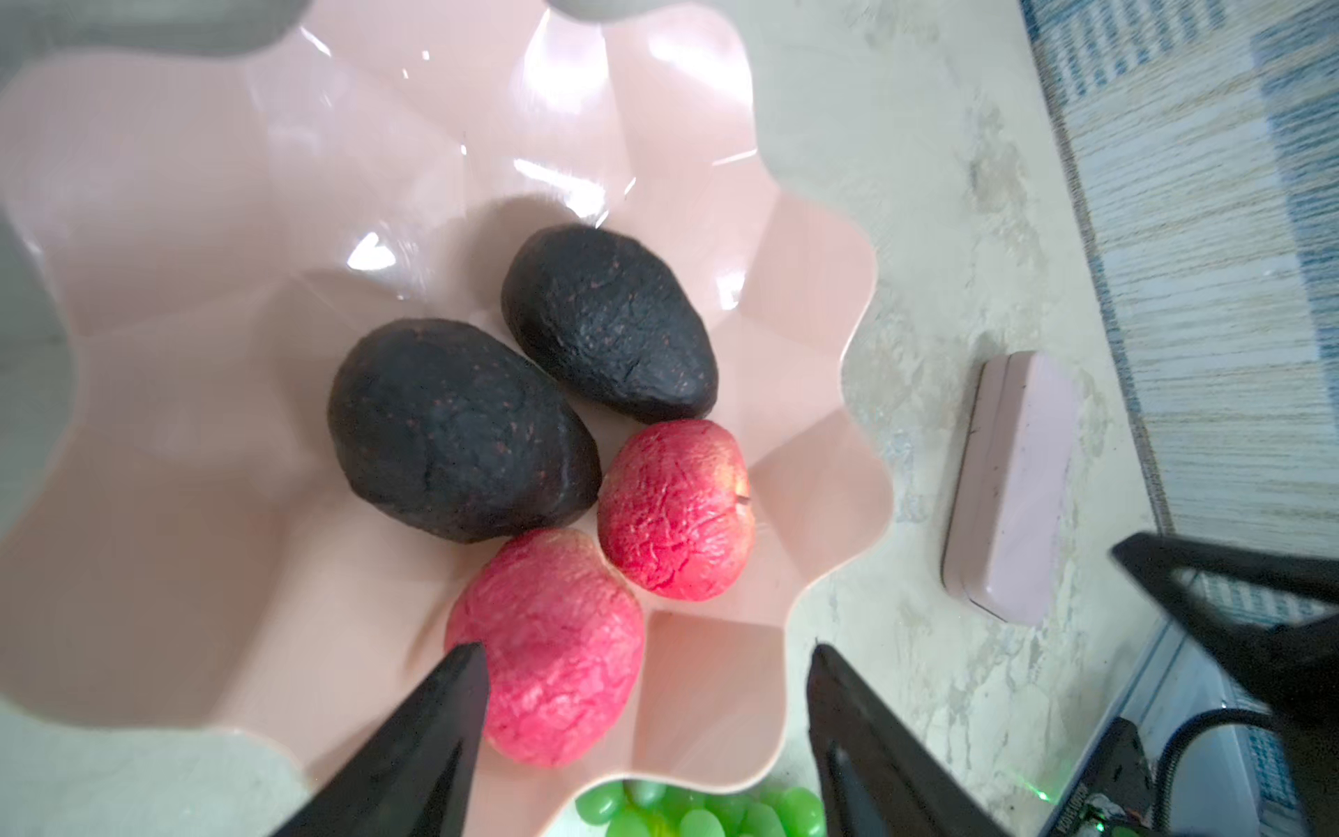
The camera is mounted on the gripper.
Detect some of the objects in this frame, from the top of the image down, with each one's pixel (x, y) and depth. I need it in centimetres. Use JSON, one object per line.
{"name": "pink scalloped bowl", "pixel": [209, 240], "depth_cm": 11.8}
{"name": "black avocado", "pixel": [595, 309], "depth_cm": 15.3}
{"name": "black avocado", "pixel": [439, 425], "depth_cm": 11.7}
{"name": "red fruit", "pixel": [675, 514], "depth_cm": 14.6}
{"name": "pink rectangular case", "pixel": [1001, 553], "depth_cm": 28.3}
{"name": "red fruit", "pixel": [562, 636], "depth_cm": 11.7}

